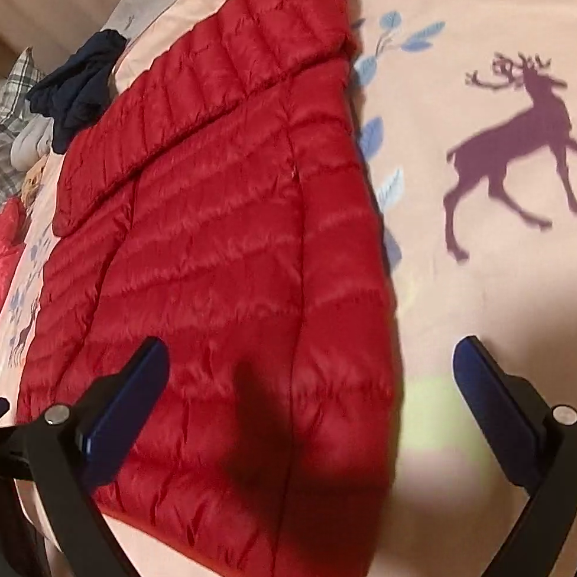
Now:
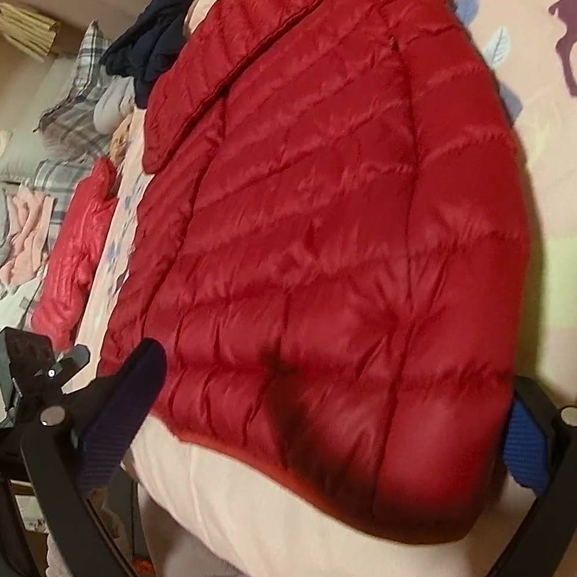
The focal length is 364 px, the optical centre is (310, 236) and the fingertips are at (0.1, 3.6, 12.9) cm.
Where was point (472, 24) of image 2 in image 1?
[372, 159]
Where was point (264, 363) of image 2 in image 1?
[167, 461]
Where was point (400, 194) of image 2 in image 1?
[287, 335]
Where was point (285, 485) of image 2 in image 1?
[192, 558]
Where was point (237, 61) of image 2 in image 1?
[151, 148]
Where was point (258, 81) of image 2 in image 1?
[168, 175]
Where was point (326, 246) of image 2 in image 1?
[220, 369]
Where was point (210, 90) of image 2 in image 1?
[123, 171]
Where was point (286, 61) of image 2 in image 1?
[196, 161]
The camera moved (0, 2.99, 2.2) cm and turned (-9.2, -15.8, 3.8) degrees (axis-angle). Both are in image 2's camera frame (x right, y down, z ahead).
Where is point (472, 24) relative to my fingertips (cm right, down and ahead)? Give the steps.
Match in image 1: (372, 159)
Lens distortion: too large to triangulate
Estimated depth ≈ 14.3 cm
Right of the camera ≈ 7.9 cm
Down from the camera ≈ -10.4 cm
Offset = (right, down, depth) − fingertips = (7.9, -10.4, 14.3) − (0.1, 3.6, 12.9) = (7.8, -14.0, 1.4) cm
If I closed now, would that point be between the fingertips? no
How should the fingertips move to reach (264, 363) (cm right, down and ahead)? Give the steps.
Match in image 1: (167, 461)
Lens distortion: too large to triangulate
Estimated depth ≈ 13.5 cm
Right of the camera ≈ -1.8 cm
Down from the camera ≈ 5.0 cm
Offset = (right, down, depth) − fingertips = (-1.8, 5.0, 13.5) − (0.1, 3.6, 12.9) = (-1.9, 1.4, 0.6) cm
If I closed now, would that point be between the fingertips? maybe
